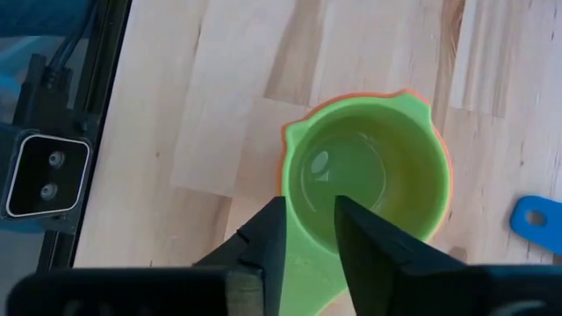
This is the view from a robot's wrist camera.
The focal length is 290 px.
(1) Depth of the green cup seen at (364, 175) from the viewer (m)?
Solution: 0.176 metres.
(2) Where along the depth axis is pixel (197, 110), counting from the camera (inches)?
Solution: 7.6 inches.
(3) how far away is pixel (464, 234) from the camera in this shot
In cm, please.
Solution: 19.2 centimetres.
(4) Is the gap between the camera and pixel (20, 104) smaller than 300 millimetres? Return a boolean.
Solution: True
